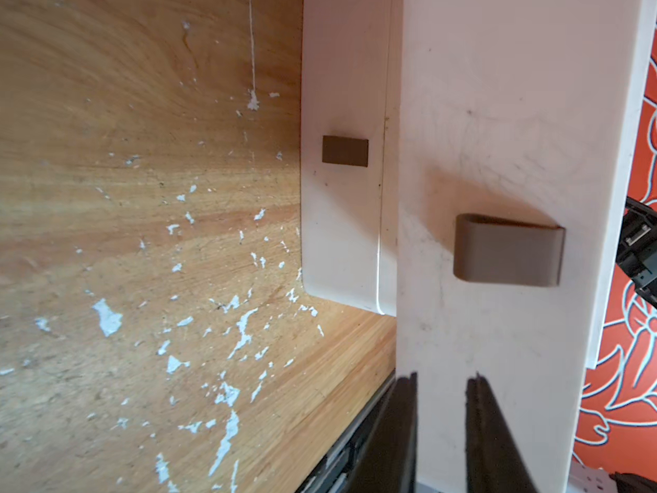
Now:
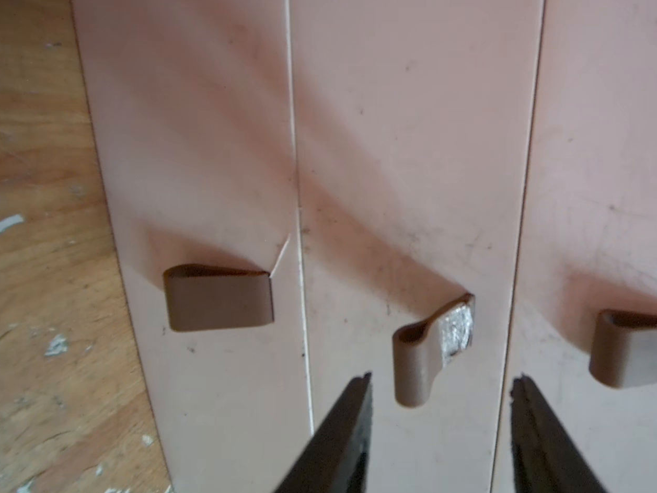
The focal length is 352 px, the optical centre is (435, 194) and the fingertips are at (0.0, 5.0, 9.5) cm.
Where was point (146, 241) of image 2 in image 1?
[315, 121]
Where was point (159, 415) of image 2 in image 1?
[303, 220]
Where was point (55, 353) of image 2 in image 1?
[278, 158]
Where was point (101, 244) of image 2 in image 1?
[297, 119]
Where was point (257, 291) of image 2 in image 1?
[361, 147]
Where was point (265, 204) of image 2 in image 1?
[372, 106]
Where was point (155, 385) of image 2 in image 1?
[305, 201]
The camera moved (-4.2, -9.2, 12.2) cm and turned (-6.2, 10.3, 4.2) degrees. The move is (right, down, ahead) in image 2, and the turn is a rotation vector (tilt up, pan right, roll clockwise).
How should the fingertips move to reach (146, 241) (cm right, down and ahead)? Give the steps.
Same point in image 1: (315, 121)
Lens distortion: small, but non-square pixels can throw off triangulation
Estimated depth ≈ 12.9 cm
Right of the camera ≈ -10.7 cm
Down from the camera ≈ 1.6 cm
Offset = (right, down, depth) − fingertips = (-10.7, 1.6, 12.9) − (0.0, 5.0, 9.5) = (-10.7, -3.4, 3.4) cm
Would closing now pinch that exact spot? no
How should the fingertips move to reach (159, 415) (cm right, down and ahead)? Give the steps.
Same point in image 1: (303, 220)
Lens distortion: small
With the camera's turn undone = (303, 220) rotated by (6.2, -10.3, -4.2) degrees = (227, 195)
Disparity in y = 195 − 415 = -220 px
Pixels from centre = 195 − 194 = 1 px
Depth = (focal length × move down − pixels from centre × move ahead) ÷ disparity = (352 × (-9.2) − 1 × 12.2) ÷ (-220) = (-3238.4 − 12.2) ÷ (-220) = -3250.6 ÷ (-220) = 14.8 cm
Right of the camera ≈ -11.7 cm
Down from the camera ≈ 8.8 cm
Offset = (right, down, depth) − fingertips = (-11.7, 8.8, 14.8) − (0.0, 5.0, 9.5) = (-11.7, 3.8, 5.3) cm
Would closing now pinch that exact spot? no
